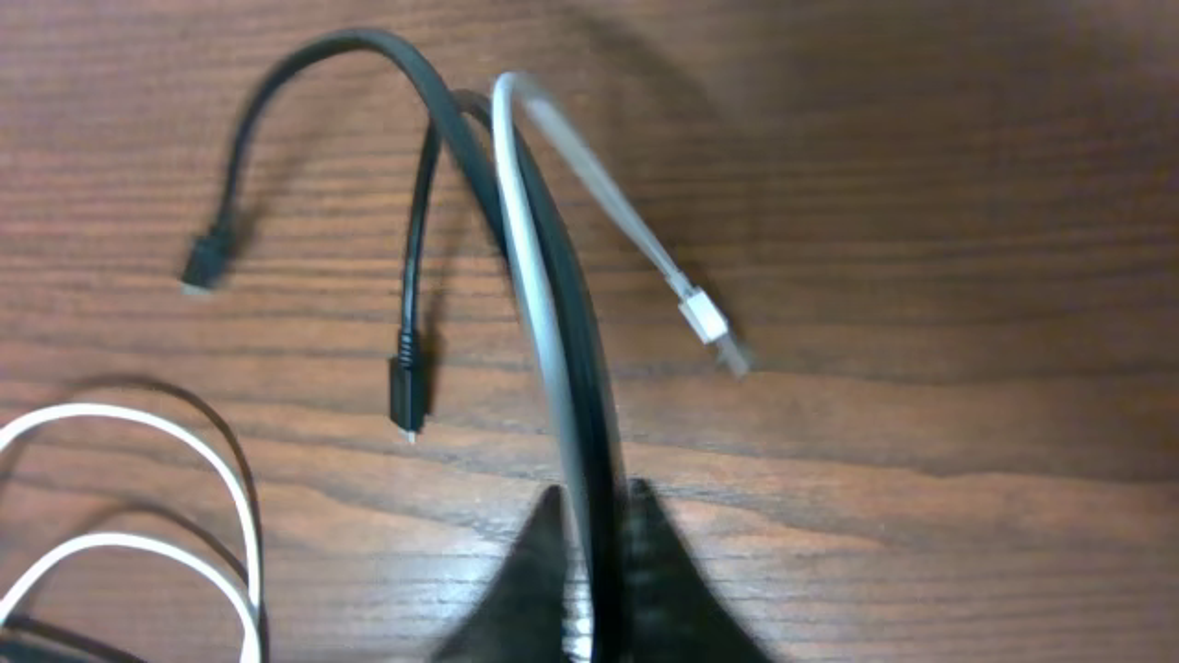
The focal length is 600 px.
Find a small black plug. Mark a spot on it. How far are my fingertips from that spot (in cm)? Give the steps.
Where the fingertips would meet: pixel (582, 548), depth ≈ 9.5 cm
Small black plug: pixel (408, 365), depth ≈ 18.3 cm
Ahead = object depth - fingertip depth = 18.3 - 9.5 = 8.8 cm
Right of the fingertips ≈ -5.4 cm
Down from the fingertips ≈ -2.4 cm
Total distance = sqrt(ahead^2 + right^2 + down^2) = sqrt(8.8^2 + (-5.4)^2 + (-2.4)^2) = 10.6 cm
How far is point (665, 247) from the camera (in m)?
0.179
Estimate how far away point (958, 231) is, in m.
0.171
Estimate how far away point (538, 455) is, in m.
0.180
